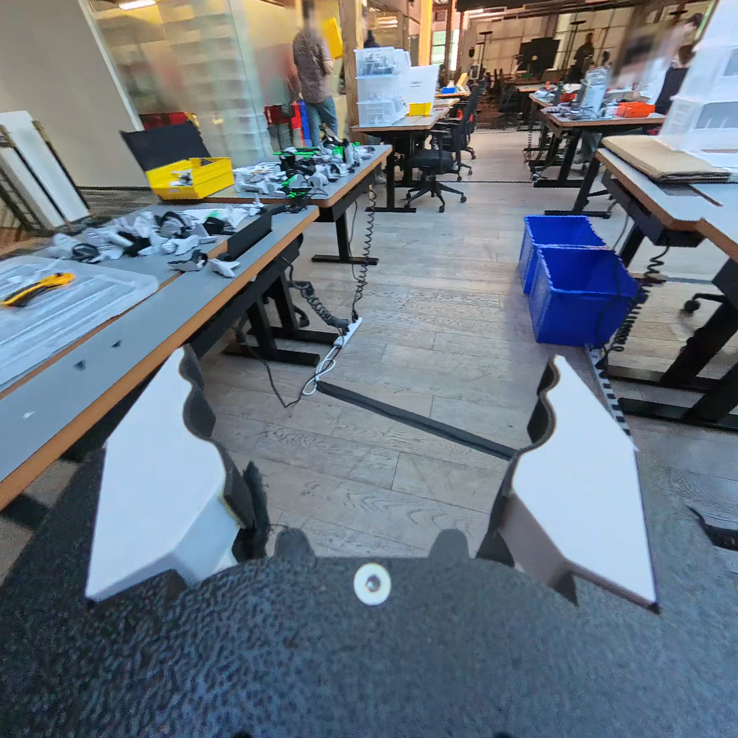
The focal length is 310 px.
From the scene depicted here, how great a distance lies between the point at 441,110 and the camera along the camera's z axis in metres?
4.06

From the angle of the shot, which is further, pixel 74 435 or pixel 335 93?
pixel 335 93

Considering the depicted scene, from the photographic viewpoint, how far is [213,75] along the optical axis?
146.46 inches

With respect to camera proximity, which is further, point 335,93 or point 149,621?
point 335,93

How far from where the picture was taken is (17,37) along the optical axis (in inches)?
155.33

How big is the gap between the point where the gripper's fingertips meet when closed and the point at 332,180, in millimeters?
1485

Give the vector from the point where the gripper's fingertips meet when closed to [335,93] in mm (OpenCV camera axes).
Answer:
(-440, -3589, 3894)

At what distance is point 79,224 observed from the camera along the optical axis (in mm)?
3699

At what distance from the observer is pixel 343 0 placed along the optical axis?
9.702ft

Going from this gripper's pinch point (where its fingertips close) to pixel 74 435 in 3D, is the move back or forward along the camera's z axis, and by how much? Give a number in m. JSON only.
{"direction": "forward", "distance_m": 0.313}

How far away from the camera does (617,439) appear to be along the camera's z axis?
0.08 metres

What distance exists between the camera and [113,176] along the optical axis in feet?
16.02

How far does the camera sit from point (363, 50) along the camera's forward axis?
262.5 cm

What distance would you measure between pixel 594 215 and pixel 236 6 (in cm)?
435.6

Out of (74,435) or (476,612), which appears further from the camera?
(74,435)

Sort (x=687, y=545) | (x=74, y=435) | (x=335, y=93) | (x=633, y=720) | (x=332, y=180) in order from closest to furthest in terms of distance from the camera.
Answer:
(x=633, y=720), (x=687, y=545), (x=74, y=435), (x=332, y=180), (x=335, y=93)

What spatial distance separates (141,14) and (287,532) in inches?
234.60

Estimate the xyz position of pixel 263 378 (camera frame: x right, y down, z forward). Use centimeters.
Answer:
(-54.9, 5.1, 160.6)

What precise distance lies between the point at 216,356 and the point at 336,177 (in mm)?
1130

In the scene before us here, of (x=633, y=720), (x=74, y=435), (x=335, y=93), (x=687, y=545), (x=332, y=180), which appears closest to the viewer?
(x=633, y=720)

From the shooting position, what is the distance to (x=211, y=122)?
160.30 inches

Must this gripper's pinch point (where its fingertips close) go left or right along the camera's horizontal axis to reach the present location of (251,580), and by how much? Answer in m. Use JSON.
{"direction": "left", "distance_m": 0.019}

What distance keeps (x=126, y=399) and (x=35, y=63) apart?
263.23 inches

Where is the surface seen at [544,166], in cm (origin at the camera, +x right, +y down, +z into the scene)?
(252.5, -291.1, 444.5)

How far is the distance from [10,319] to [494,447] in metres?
1.45

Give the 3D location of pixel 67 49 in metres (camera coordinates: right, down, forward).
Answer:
(-3.778, -4.004, 3.884)

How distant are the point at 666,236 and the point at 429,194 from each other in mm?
3228
